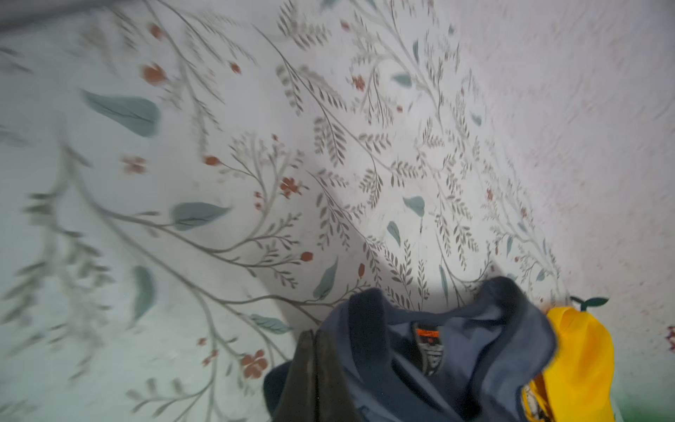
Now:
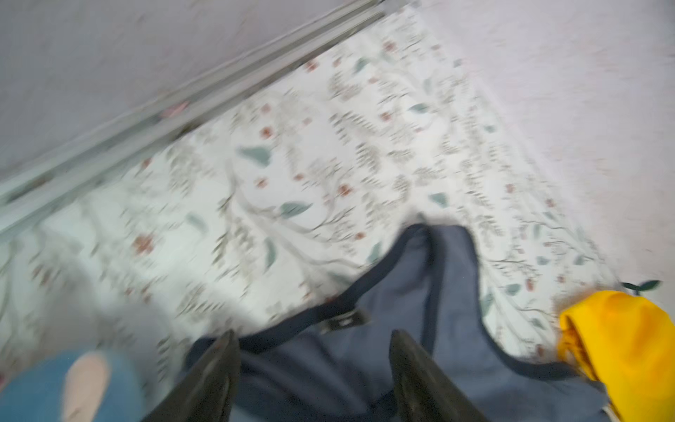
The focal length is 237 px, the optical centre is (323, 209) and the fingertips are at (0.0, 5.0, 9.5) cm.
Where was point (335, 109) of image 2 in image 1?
[284, 58]
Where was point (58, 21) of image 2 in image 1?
out of view
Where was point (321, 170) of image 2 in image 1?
[253, 152]
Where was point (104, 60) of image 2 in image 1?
out of view
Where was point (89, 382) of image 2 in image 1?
out of view
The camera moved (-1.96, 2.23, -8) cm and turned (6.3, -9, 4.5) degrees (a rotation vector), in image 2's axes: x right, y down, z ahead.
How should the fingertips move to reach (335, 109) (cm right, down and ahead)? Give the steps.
Same point in image 1: (284, 58)
Lens distortion: small
With the camera's turn undone = (284, 58) rotated by (-6.3, 9, -4.5) degrees = (313, 96)
Shift in x = 313 - 335 = -22 px
Pixels from centre = 313 - 323 = -10 px
Depth = (focal length * move right - pixels from centre * move ahead) / shift = (237 * (-1.96) - (-10) * (-8)) / (-22) = (-464.52 - 80) / (-22) = -544.52 / (-22) = 24.8 cm
Right of the camera ≈ 1.3 cm
Down from the camera ≈ -9.8 cm
From the fingertips = (right, down, depth) - fingertips = (1.3, -9.8, 24.8) - (0.0, 5.0, 9.5) = (1.3, -14.8, 15.3) cm
If I closed now, would that point be between the fingertips? no
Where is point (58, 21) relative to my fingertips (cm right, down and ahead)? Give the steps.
Same point in image 1: out of view, so can't triangulate
Depth ≈ 15.2 cm
Right of the camera ≈ -17.1 cm
Down from the camera ≈ -11.4 cm
From the fingertips = (right, down, depth) - fingertips = (-17.1, -11.4, 15.2) - (0.0, 5.0, 9.5) = (-17.1, -16.4, 5.7) cm
If I closed now, would that point be between the fingertips? no
